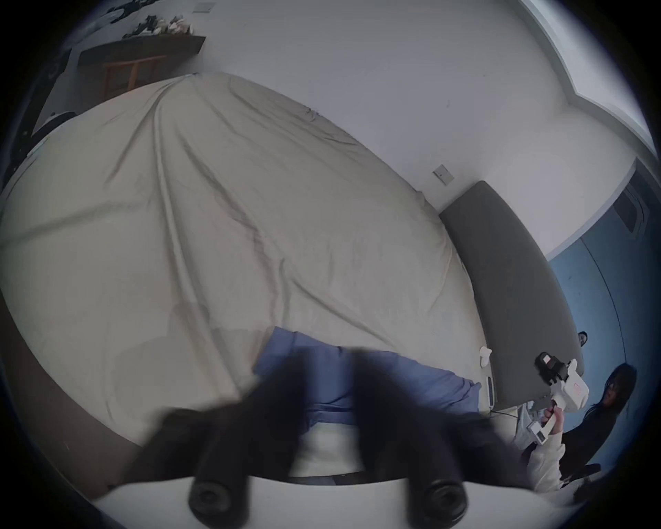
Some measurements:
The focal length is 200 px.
Point <334, 288> has a depth from the camera of 0.367 m.
From the viewpoint of this photo, point <352, 267> is 0.432 m away.
The vector from point <334, 288> to point <352, 267> has a length of 0.086 m.
